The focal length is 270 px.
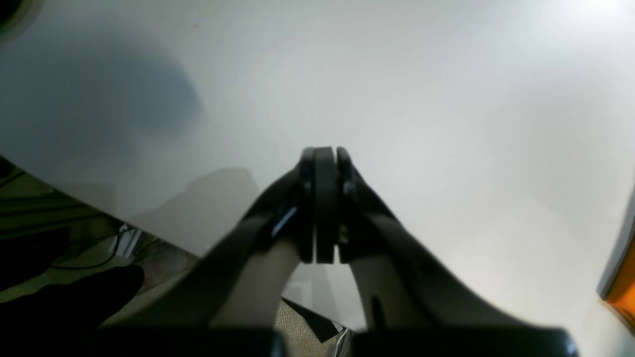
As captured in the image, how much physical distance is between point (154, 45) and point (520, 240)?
0.295 meters

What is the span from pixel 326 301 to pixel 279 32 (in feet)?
0.617

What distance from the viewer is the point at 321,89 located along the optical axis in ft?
0.613

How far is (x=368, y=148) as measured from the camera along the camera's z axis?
19.1cm

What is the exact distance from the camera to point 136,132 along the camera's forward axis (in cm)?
17.4

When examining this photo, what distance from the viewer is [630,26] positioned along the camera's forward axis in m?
0.219

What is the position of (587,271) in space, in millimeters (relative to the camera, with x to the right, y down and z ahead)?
(210, 72, 210)

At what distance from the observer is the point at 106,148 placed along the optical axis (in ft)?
0.564

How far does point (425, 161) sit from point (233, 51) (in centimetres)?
15.4

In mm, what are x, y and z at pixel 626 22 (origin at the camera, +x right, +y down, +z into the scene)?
(256, -134, 219)

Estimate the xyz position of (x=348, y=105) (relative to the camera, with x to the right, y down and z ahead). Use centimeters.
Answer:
(1.8, -5.3, 18.9)

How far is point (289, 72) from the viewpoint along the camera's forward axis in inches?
7.24

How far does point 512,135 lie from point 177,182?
24.5cm

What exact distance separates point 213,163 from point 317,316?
0.418 ft

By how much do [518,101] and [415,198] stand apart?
11.2cm

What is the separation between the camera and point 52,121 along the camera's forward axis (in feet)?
0.553

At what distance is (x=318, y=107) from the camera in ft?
0.612

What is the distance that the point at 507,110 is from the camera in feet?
0.672
